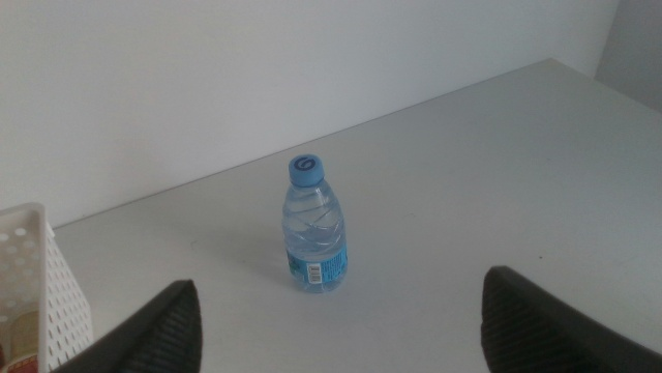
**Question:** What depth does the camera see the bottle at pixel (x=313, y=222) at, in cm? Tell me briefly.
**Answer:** Estimated at 44.7 centimeters.

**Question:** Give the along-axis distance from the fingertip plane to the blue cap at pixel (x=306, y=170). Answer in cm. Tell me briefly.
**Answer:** 29.9 centimeters.

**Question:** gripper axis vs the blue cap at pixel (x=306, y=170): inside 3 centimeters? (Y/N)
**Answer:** N.

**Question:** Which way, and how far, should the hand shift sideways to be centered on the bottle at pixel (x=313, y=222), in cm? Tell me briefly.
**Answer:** About 2.0 centimeters left.

